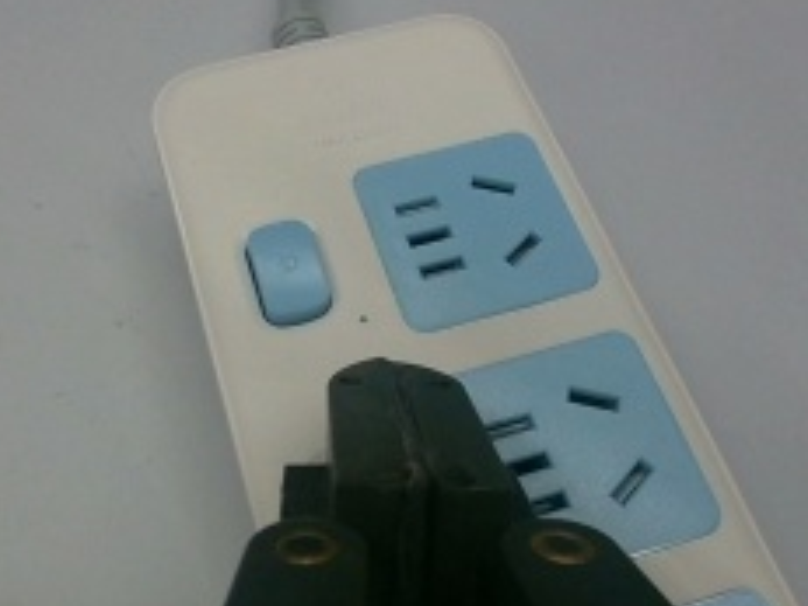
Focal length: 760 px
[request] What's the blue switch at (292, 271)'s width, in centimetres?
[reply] 1.1 centimetres
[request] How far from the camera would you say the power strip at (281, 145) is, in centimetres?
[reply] 13.8 centimetres
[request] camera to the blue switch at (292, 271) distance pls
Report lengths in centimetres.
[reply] 12.5 centimetres
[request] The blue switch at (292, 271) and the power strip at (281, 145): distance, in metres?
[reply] 0.028 metres
